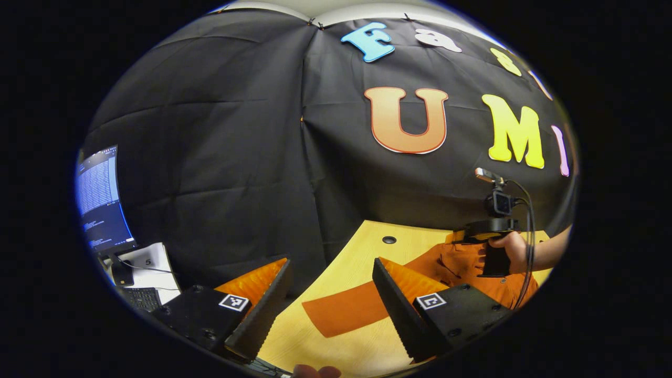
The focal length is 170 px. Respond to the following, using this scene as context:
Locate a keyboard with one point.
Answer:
(142, 299)

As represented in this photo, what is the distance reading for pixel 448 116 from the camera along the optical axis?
43.4 centimetres

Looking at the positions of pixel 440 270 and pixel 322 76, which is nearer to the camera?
pixel 440 270

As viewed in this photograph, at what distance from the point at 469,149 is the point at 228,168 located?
2.846ft

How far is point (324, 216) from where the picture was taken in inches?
30.16

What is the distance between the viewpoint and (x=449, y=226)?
1.885ft

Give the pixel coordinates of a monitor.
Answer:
(100, 194)

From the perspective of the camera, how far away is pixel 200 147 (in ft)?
1.457

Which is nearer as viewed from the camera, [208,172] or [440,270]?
[440,270]

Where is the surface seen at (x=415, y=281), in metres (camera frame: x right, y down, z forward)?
(0.058, 0.072, 0.095)

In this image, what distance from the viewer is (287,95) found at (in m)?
0.581

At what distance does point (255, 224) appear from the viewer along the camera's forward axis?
61.1 cm

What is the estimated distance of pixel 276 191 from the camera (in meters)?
0.642

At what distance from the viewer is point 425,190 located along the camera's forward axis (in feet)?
1.815

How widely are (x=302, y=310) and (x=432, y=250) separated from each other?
1.475ft

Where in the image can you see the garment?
(457, 262)

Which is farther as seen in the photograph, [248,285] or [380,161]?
[380,161]

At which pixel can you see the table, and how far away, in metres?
(367, 247), 0.555 metres

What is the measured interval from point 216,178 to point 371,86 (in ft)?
2.335

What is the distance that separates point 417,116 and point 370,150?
23.2 centimetres

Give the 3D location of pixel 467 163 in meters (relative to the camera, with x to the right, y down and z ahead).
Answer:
(0.466, -0.117, 0.443)
